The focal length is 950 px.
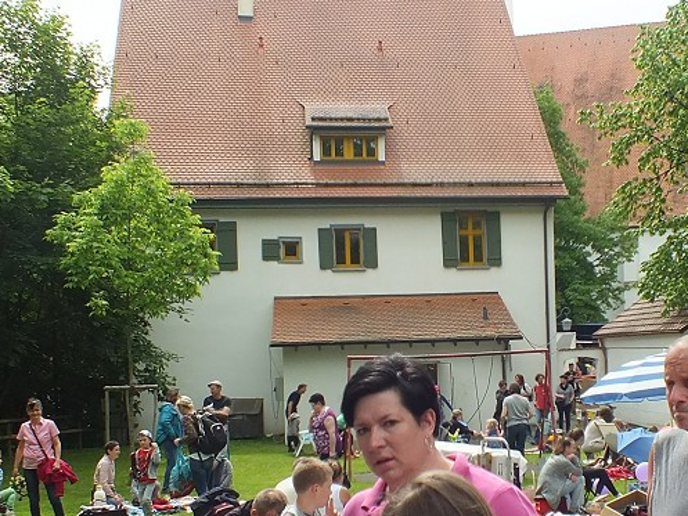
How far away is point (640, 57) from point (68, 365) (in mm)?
17116

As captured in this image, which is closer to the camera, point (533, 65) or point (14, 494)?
point (14, 494)

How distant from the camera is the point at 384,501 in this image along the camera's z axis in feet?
8.60

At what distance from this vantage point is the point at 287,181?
93.2ft

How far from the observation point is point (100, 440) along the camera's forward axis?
2598 centimetres

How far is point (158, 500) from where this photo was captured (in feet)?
48.3

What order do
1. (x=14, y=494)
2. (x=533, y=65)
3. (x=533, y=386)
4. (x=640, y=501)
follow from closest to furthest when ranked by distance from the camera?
(x=640, y=501) < (x=14, y=494) < (x=533, y=386) < (x=533, y=65)

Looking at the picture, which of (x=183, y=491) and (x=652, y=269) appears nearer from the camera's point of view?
(x=183, y=491)

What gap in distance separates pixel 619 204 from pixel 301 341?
9.34 metres

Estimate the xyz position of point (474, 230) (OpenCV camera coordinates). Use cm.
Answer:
(396, -83, 2864)

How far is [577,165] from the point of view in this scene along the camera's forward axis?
43.6 metres

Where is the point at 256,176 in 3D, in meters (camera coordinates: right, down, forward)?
(-2.47, -2.34, 28.51)

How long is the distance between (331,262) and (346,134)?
4217 millimetres

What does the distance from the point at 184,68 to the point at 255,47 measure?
245cm

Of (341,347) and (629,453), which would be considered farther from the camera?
(341,347)

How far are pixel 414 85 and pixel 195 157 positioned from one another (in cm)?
767

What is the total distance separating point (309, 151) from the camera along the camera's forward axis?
96.4 feet

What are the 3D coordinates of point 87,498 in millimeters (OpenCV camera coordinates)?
(-4326, 4121, 16500)

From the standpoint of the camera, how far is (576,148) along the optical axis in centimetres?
4715

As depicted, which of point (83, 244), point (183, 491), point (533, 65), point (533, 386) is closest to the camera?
point (183, 491)

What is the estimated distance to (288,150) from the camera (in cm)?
2937

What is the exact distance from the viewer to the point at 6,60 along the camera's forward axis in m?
25.5

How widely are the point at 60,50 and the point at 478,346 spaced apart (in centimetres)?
1348
